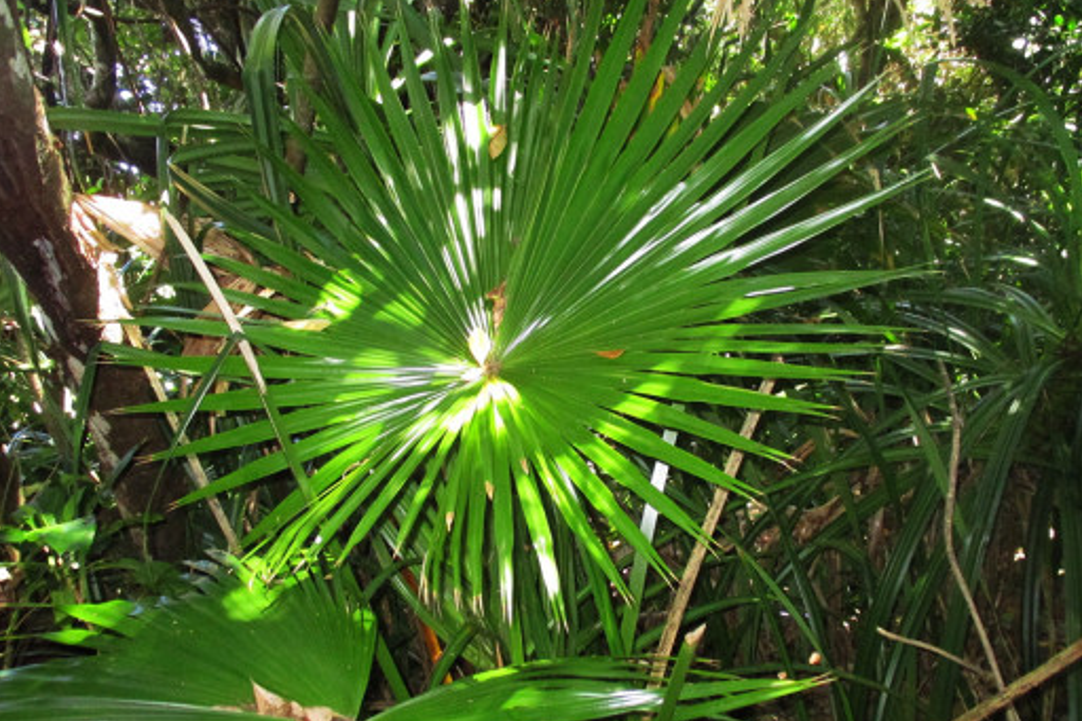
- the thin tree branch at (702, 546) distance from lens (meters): 1.40
